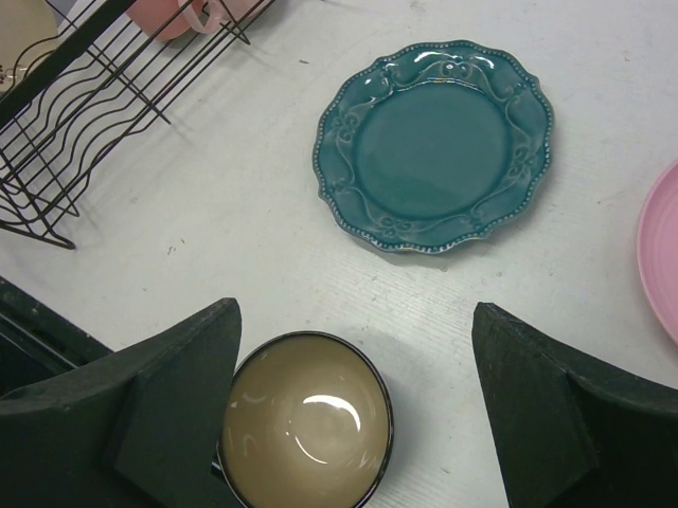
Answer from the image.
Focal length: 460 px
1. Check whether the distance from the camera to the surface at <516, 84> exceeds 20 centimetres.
yes
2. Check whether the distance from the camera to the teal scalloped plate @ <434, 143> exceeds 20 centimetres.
yes
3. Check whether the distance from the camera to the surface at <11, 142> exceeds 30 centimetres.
yes
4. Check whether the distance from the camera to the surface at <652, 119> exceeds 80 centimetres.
no
